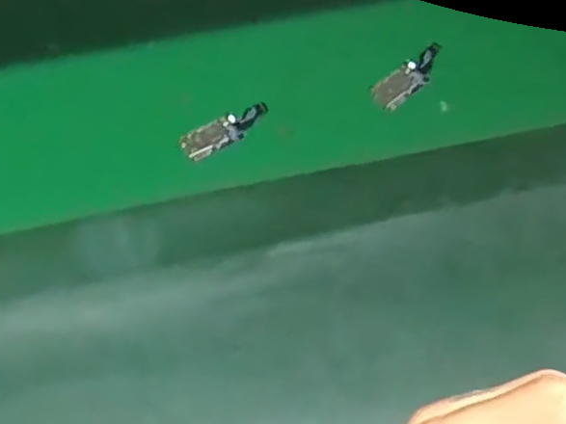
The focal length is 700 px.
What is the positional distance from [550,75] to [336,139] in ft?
0.491

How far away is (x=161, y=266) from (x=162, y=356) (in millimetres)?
52

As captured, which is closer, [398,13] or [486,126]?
[486,126]

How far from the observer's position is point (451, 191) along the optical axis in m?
0.422

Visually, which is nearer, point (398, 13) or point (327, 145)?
point (327, 145)

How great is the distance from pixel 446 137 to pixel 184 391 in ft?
0.724

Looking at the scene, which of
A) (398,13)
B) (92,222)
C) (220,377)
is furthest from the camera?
(398,13)

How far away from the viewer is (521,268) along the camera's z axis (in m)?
0.403

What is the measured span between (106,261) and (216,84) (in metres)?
0.142

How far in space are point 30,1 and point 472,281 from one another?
1.308 feet

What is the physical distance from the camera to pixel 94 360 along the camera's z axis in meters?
0.366

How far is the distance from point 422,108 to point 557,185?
0.309 ft

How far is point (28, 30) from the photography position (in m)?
0.556

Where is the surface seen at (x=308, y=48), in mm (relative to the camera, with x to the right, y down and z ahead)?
(17, -110, 477)

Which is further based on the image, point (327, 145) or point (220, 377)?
point (327, 145)

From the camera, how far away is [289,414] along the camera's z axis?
1.154ft

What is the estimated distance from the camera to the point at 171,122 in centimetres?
44.6

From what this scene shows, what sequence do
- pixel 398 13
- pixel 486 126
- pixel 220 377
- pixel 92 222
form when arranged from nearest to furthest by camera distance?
pixel 220 377 → pixel 92 222 → pixel 486 126 → pixel 398 13

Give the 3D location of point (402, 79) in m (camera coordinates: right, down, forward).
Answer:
(0.078, -0.087, 0.464)

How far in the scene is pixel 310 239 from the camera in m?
0.404

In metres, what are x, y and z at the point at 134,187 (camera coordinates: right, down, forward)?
(-0.090, -0.015, 0.426)

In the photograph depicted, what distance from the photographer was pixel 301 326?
37.6cm

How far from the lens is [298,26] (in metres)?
0.487
